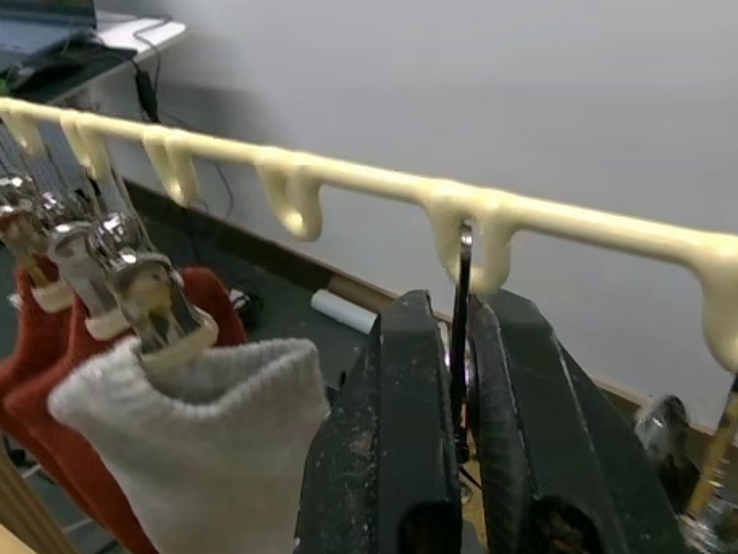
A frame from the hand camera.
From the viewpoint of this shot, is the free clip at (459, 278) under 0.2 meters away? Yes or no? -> Yes.
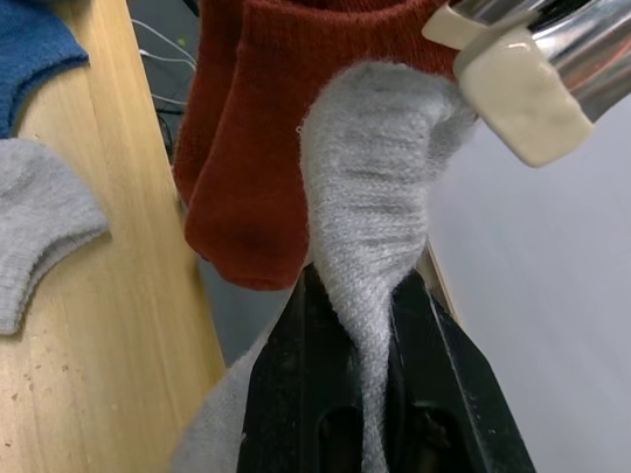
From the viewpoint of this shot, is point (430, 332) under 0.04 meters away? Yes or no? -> No.
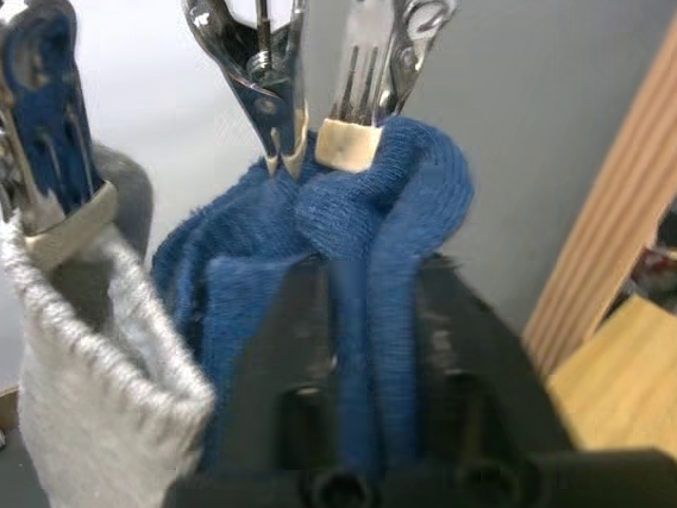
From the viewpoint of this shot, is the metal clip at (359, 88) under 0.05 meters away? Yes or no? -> No.
